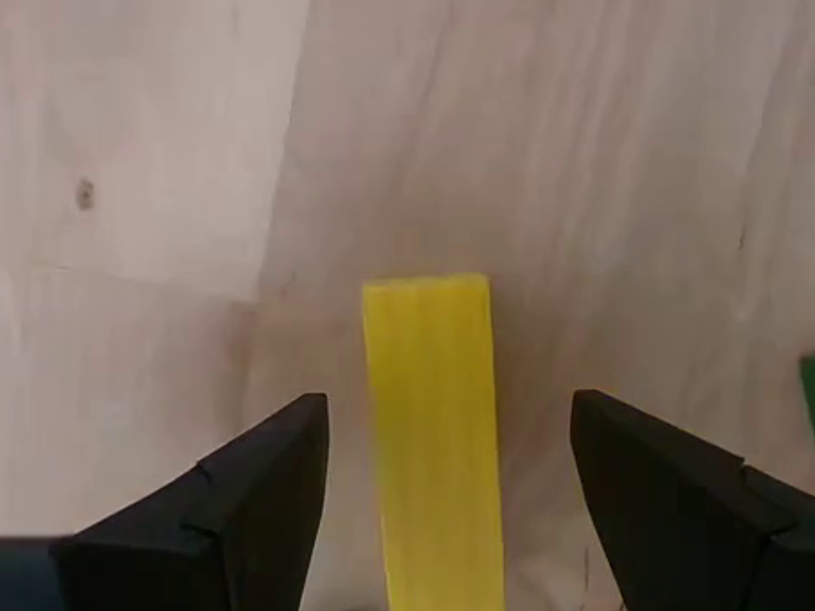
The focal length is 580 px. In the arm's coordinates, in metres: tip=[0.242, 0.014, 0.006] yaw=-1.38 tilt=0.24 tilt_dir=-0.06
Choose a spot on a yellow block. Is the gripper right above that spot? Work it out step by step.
Yellow block: at (435, 449)
Going straight down, the gripper lands at: (449, 428)
Gap right in the picture ≈ -0.003 m
Gap up in the picture ≈ -0.004 m
Picture right, in the arm's axes = (cos(yaw), sin(yaw)) = (cos(-1.38), sin(-1.38)) = (0.190, -0.982)
Picture up, in the arm's axes = (-sin(yaw), cos(yaw)) = (0.982, 0.190)
Move = gap right × picture right + gap up × picture up = -0.003 × (0.190, -0.982) + (-0.004) × (0.982, 0.190) = (-0.004, 0.002) m
New position = tip + move = (0.242, 0.014) + (-0.004, 0.002) = (0.238, 0.016) m
Distance to move = √((-0.004)² + 0.002²) = 0.004 m
Lined up (within 0.02 m)? 0.004 < 0.02, so yes
